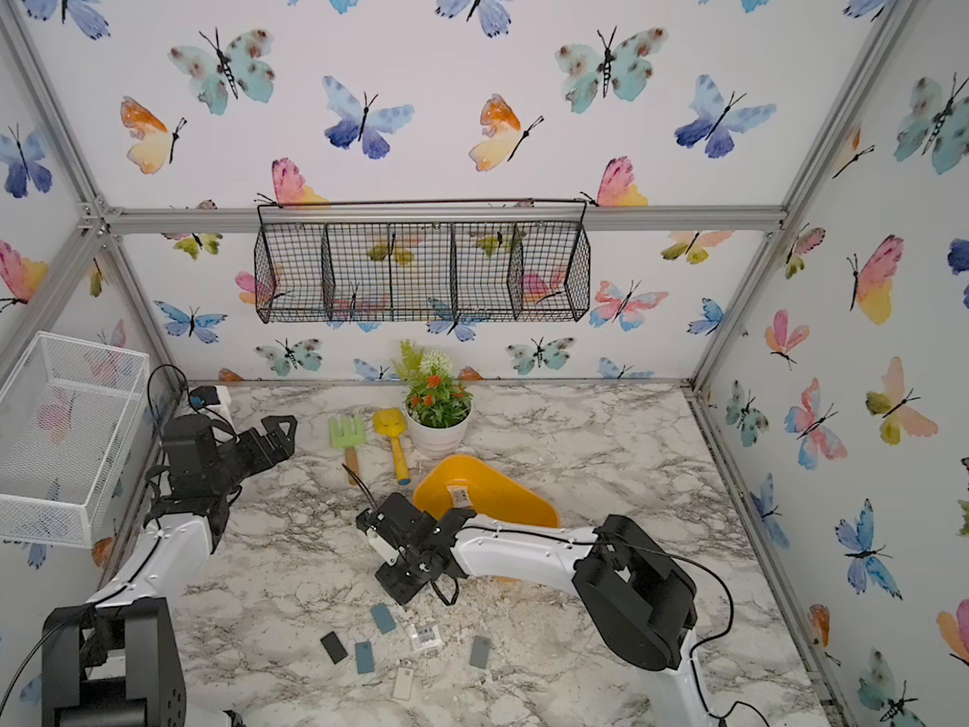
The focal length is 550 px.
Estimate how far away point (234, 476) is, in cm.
75.6
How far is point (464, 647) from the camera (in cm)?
87.0
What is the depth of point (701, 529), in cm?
100.5
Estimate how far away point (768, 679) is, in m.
0.841
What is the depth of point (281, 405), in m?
1.206
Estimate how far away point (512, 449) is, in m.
1.122
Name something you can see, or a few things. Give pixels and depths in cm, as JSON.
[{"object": "dark grey eraser", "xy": [333, 646], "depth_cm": 86.8}, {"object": "yellow toy shovel", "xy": [391, 422], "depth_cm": 113.6}, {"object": "white pot artificial plant", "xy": [437, 406], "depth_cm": 98.6}, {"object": "green garden fork wooden handle", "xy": [344, 436], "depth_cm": 113.7}]
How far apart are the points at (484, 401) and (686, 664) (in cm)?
72.9
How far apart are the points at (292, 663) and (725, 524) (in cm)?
79.9
